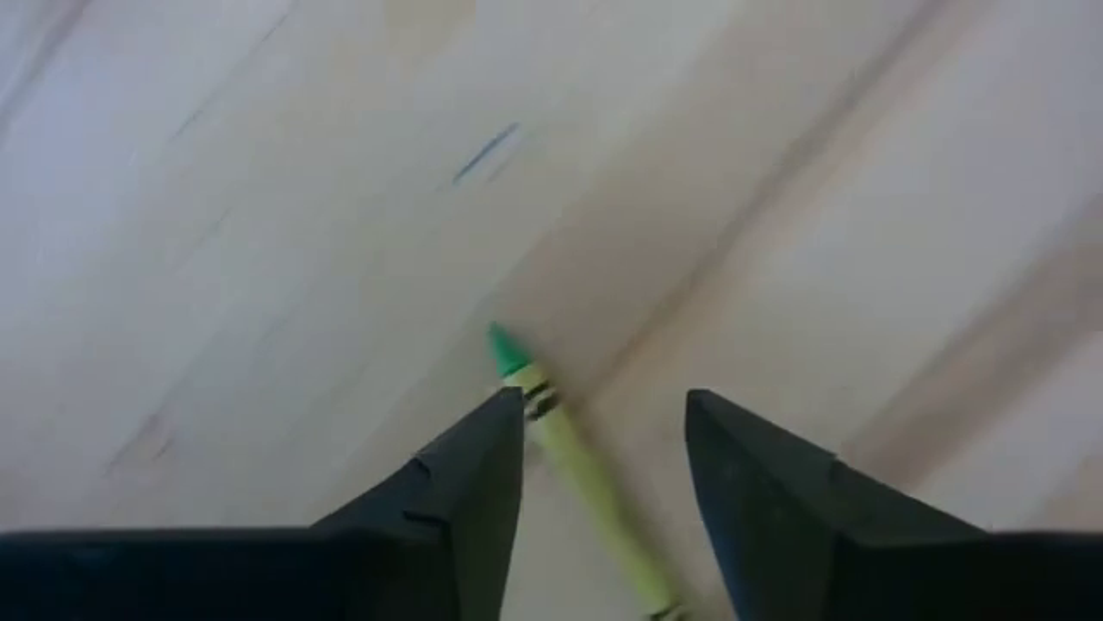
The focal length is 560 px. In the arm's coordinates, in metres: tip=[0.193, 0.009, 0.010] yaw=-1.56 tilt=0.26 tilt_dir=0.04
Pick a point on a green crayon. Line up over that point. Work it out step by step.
Green crayon: pixel (578, 475)
Going straight down, the gripper lands at: (599, 385)
Offset right in the image ≈ -0.005 m
Offset up in the image ≈ -0.022 m
Image right, in the arm's axes = (cos(yaw), sin(yaw)) = (cos(-1.56), sin(-1.56)) = (0.011, -1.000)
Image up, in the arm's axes = (-sin(yaw), cos(yaw)) = (1.000, 0.011)
Move = offset right · image right + offset up · image up = -0.005 · (0.011, -1.000) + (-0.022) · (1.000, 0.011) = (-0.022, 0.005) m
Goal = tip + move = (0.193, 0.009) + (-0.022, 0.005) = (0.171, 0.014) m
Distance to move = √((-0.022)² + 0.005²) = 0.023 m
Already lined up (within 0.02 m)? 0.023 ≥ 0.02, so no
